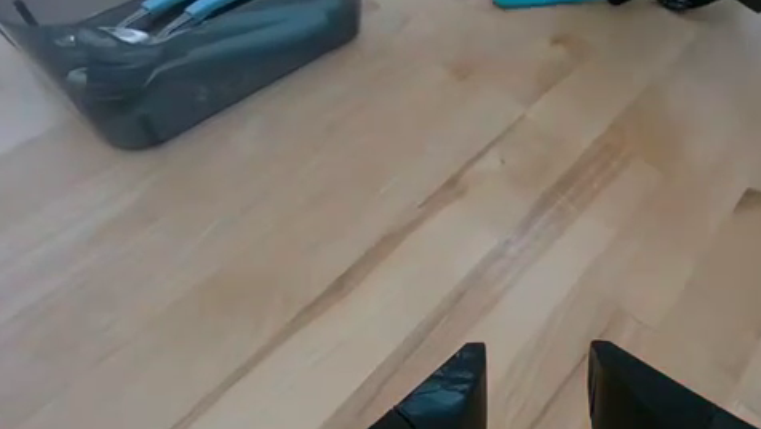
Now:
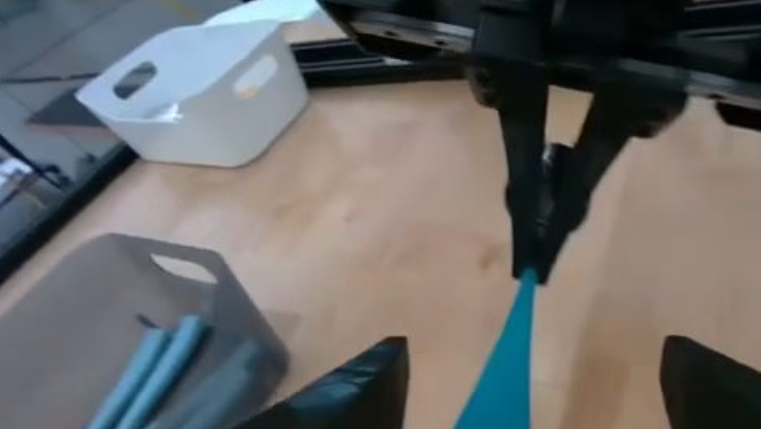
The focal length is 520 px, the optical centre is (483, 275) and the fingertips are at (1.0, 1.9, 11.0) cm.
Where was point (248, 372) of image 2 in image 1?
[327, 18]
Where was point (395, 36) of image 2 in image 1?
out of view
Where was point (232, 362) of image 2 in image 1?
[315, 3]
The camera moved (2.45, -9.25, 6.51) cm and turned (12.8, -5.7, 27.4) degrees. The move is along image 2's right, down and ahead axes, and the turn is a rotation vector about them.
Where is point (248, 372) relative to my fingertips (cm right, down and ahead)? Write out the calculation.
Match in image 1: (327, 18)
Lens distortion: small
With the camera's turn undone = (327, 18) rotated by (-12.8, 5.7, -27.4) degrees = (323, 229)
Shift in y = 229 - 372 = -143 px
Pixels from centre = 229 - 275 = -46 px
Depth = (focal length * move down - pixels from centre * move ahead) / shift = (520 * (-9.25) - (-46) * 6.51) / (-143) = (-4810 - (-299.46)) / (-143) = -4510.54 / (-143) = 31.5 cm
Right of the camera: about -14.4 cm
Down from the camera: about 5.9 cm
Offset = (right, down, depth) - fingertips = (-14.4, 5.9, 31.5) - (1.0, 1.9, 11.0) = (-15.4, 4.0, 20.5) cm
Would closing now pinch that exact spot? no
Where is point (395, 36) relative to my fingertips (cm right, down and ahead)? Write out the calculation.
Match in image 1: out of view, so can't triangulate
Depth: about 19.4 cm
Right of the camera = (x - centre x) * depth / focal length = (395 - 483) * 19.4 / 520 = -3.3 cm
Down from the camera = (y - centre y) * depth / focal length = (36 - 275) * 19.4 / 520 = -8.9 cm
Offset = (right, down, depth) - fingertips = (-3.3, -8.9, 19.4) - (1.0, 1.9, 11.0) = (-4.3, -10.8, 8.4) cm
Would closing now pinch that exact spot? no
